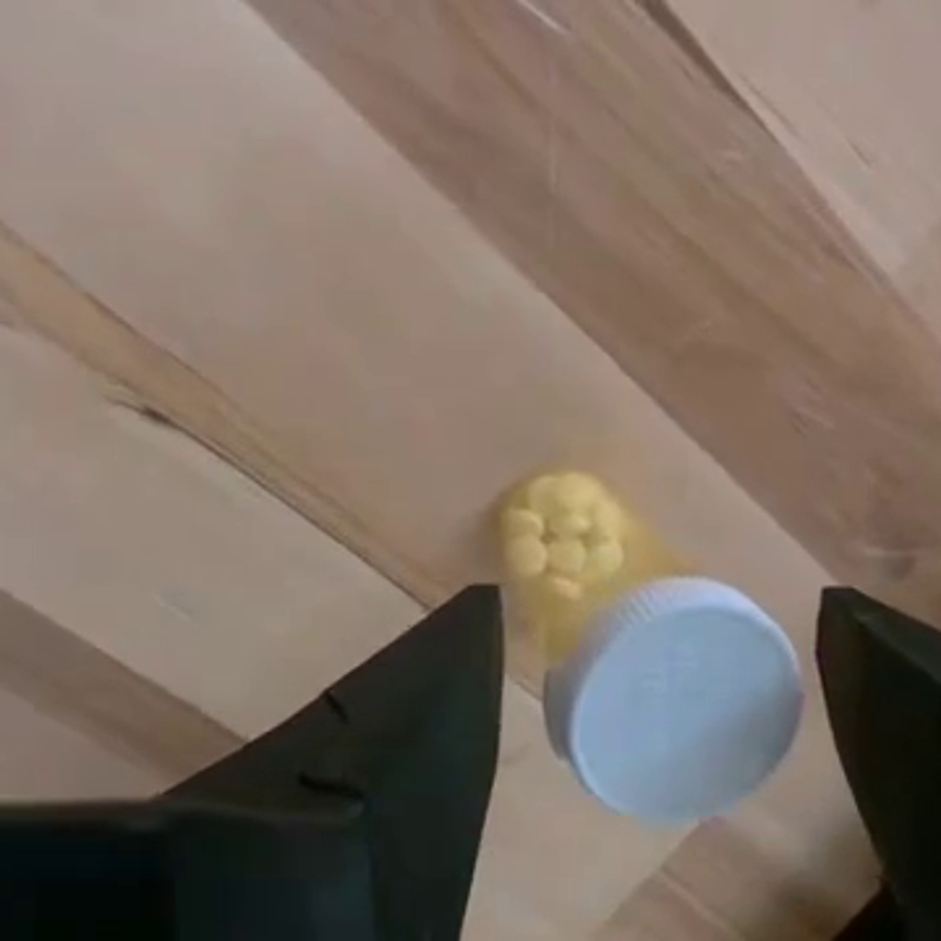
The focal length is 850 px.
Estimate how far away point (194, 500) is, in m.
0.129
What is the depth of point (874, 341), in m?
0.150
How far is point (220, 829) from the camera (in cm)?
4.0
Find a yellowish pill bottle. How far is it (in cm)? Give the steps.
Pixel: (673, 683)
Edges: (551, 744), (691, 568)
Apparent size = sqrt((691 - 551)^2 + (744 - 568)^2) = 225 px
Physical size ≈ 2.4 cm
Distance = focal length * physical size / apparent size = 850 * 2.4 / 225 = 9.1 cm
